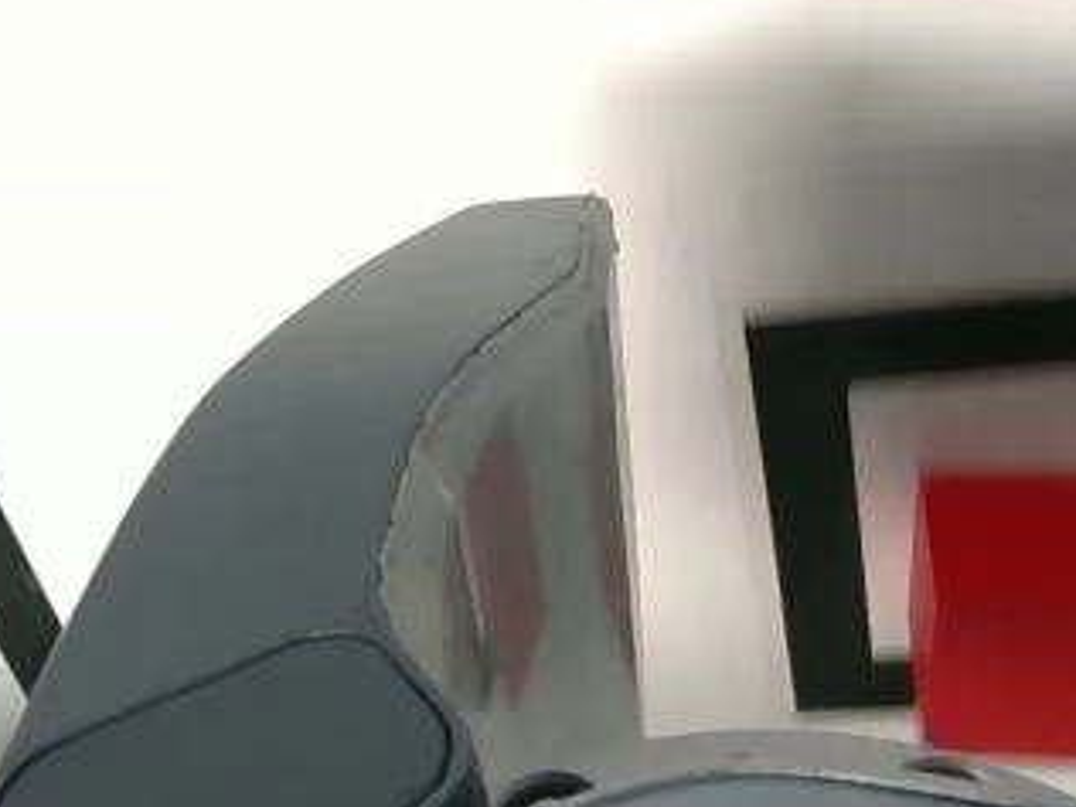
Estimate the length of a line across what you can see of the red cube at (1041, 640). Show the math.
Actual span ≈ 5.2 cm
Opposite edges: (1039, 755), (1046, 479)
Span in pixels = sqrt((1046 - 1039)^2 + (755 - 479)^2) = 276 px
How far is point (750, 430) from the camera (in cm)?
26.2
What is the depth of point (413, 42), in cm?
22.9
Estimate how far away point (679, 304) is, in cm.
25.0
